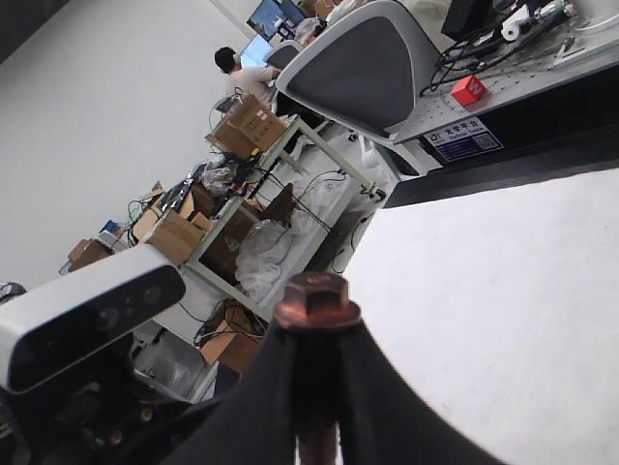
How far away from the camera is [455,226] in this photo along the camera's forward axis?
63.3 centimetres

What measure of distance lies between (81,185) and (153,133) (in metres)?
0.604

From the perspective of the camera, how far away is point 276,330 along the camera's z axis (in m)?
0.107

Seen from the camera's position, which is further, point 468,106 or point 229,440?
point 468,106

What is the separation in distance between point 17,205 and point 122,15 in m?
1.483

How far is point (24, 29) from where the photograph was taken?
126.73 inches

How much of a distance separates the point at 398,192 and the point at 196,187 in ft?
4.943

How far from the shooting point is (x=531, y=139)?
2.144 feet

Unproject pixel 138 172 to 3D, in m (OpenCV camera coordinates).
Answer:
(-1.257, -0.280, 3.413)

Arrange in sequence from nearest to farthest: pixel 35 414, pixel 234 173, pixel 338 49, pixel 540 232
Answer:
pixel 35 414, pixel 540 232, pixel 338 49, pixel 234 173

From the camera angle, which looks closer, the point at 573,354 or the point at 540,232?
the point at 573,354

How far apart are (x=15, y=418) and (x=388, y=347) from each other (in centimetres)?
43.3

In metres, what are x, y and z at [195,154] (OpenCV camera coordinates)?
(-0.886, -0.430, 3.555)

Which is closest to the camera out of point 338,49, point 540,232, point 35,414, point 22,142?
point 35,414

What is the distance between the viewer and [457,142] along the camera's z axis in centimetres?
74.8

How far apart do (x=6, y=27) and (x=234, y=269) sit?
2329 millimetres

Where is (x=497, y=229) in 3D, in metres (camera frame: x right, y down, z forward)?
(0.217, 0.020, 0.564)

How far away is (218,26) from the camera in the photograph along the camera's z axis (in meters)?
3.592

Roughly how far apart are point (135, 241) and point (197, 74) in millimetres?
1694

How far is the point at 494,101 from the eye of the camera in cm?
65.5

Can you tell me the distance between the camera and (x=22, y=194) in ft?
10.386

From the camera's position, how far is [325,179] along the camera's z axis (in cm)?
252.8

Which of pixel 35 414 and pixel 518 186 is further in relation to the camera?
pixel 518 186
